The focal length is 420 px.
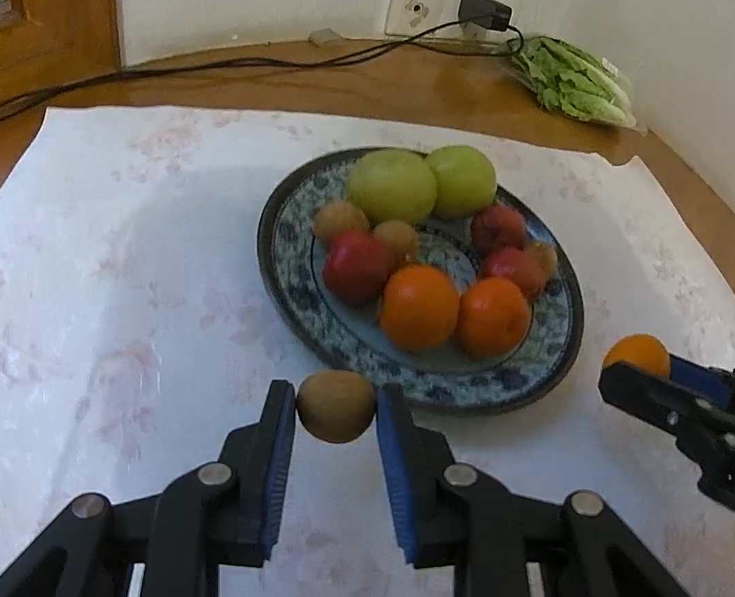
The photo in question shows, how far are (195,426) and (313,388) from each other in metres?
0.063

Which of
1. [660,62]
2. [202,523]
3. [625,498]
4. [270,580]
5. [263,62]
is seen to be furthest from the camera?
[660,62]

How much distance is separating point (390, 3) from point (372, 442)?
1.692 ft

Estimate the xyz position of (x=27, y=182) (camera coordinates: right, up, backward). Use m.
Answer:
(-0.217, 0.074, -0.197)

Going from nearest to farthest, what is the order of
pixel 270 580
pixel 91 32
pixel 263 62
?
pixel 270 580 < pixel 91 32 < pixel 263 62

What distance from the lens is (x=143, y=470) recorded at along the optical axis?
0.129 metres

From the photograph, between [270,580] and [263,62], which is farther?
[263,62]

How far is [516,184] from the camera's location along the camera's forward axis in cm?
30.4

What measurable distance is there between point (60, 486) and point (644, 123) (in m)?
0.856

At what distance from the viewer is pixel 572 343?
0.193 m

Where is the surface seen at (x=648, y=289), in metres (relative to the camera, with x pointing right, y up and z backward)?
(0.214, 0.006, -0.267)

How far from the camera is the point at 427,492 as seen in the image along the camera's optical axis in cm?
7.7

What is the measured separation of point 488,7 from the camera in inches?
17.65

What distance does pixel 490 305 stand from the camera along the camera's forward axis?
170 mm

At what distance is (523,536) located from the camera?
66 millimetres

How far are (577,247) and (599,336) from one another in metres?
0.077

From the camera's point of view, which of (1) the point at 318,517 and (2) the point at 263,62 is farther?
(2) the point at 263,62

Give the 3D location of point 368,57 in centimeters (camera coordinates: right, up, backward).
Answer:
(0.5, 27.1, -41.9)

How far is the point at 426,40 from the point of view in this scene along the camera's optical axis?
19.84 inches

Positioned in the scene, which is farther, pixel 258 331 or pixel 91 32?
pixel 91 32

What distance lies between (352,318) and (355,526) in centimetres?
8.9

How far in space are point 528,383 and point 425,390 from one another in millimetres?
50

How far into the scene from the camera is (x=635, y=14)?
492 millimetres
